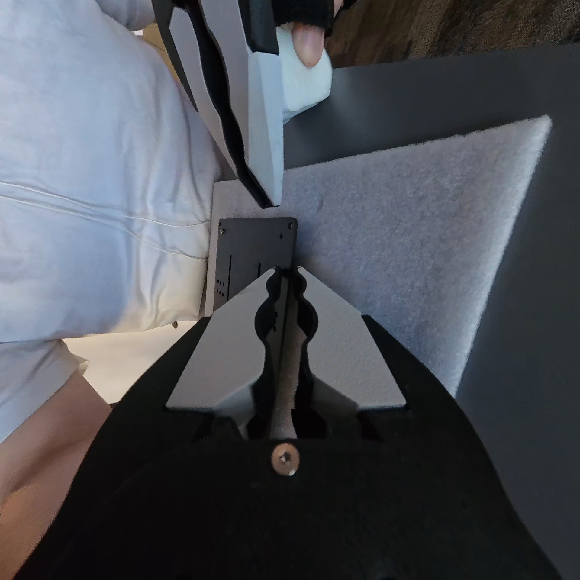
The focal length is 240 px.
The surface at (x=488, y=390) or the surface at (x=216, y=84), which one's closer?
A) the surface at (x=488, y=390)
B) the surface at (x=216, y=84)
A
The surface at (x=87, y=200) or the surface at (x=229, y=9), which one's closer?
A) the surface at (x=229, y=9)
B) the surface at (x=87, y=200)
A
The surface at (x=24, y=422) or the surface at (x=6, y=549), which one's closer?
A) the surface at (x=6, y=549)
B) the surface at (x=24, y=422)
A
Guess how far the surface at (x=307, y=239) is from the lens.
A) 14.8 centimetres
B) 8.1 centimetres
A
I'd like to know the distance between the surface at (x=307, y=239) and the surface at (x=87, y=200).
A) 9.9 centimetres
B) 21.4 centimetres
B
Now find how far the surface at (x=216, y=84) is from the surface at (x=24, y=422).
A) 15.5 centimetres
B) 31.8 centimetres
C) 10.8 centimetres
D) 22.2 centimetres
B
